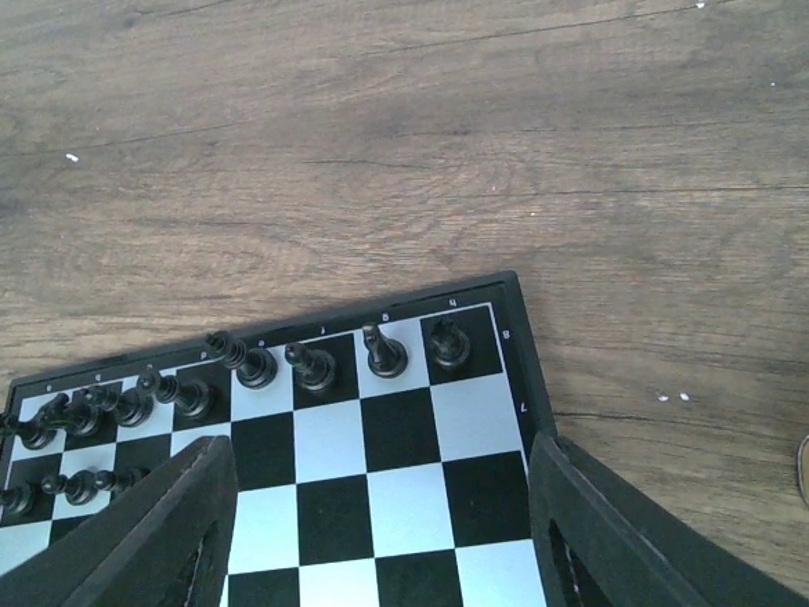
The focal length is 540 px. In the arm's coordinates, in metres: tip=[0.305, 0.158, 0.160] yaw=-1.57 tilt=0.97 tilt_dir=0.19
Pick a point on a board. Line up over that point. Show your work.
Board: at (385, 486)
Going straight down, the gripper lands at: (474, 525)
Error right in the picture: about -0.035 m
Error up in the picture: about 0.016 m
Picture right, in the arm's axes = (cos(yaw), sin(yaw)) = (cos(-1.57), sin(-1.57)) = (0.001, -1.000)
Picture up, in the arm's axes = (-sin(yaw), cos(yaw)) = (1.000, 0.001)
Move = error right * picture right + error up * picture up = -0.035 * (0.001, -1.000) + 0.016 * (1.000, 0.001) = (0.016, 0.035) m
New position = tip + move = (0.305, 0.158) + (0.016, 0.035) = (0.321, 0.193) m
Length of the move = sqrt(0.016^2 + 0.035^2) = 0.038 m
Lined up before moving (within 0.02 m)? 0.038 >= 0.02, so no
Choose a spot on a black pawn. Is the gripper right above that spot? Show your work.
Black pawn: at (253, 364)
Going straight down, the gripper lands at: (474, 525)
Error right in the picture: about -0.092 m
Error up in the picture: about 0.067 m
Picture right, in the arm's axes = (cos(yaw), sin(yaw)) = (cos(-1.57), sin(-1.57)) = (0.001, -1.000)
Picture up, in the arm's axes = (-sin(yaw), cos(yaw)) = (1.000, 0.001)
Move = error right * picture right + error up * picture up = -0.092 * (0.001, -1.000) + 0.067 * (1.000, 0.001) = (0.067, 0.092) m
New position = tip + move = (0.305, 0.158) + (0.067, 0.092) = (0.372, 0.250) m
Length of the move = sqrt(0.067^2 + 0.092^2) = 0.114 m
Lined up (within 0.02 m)? 0.114 >= 0.02, so no
